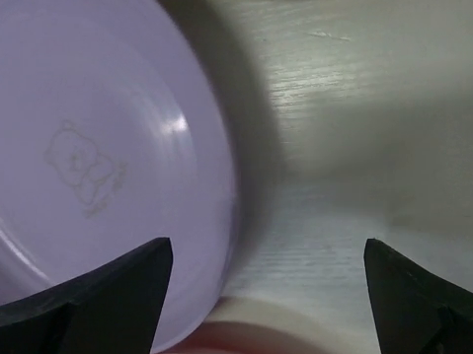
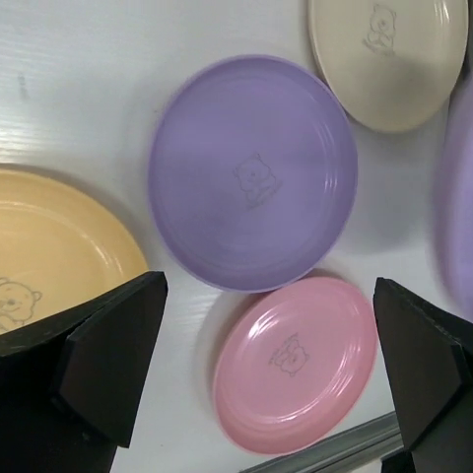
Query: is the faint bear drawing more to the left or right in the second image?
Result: Left
